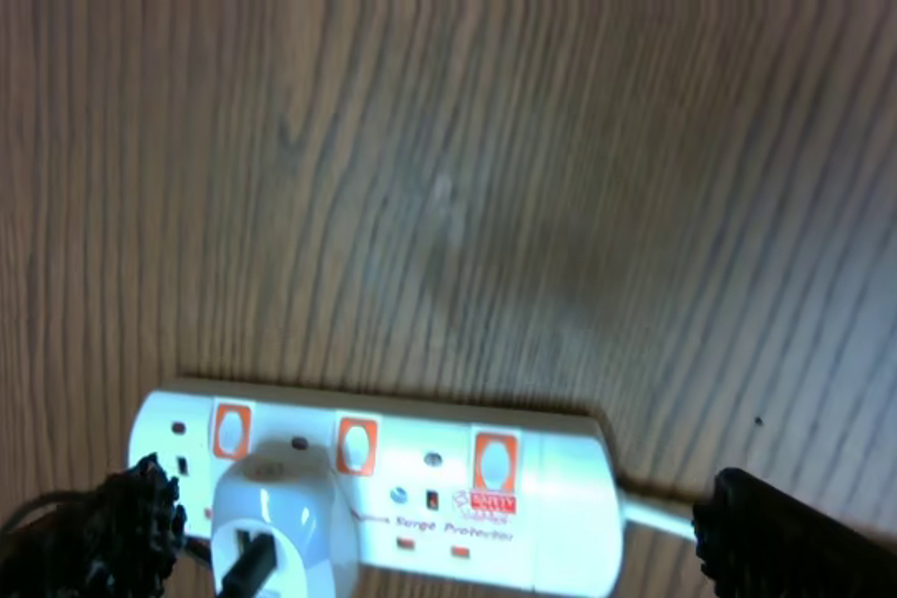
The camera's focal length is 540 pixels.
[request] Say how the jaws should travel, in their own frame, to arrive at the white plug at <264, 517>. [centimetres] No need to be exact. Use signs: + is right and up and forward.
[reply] [-6, -7, 6]
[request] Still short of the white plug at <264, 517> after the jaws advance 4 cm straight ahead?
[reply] Yes.
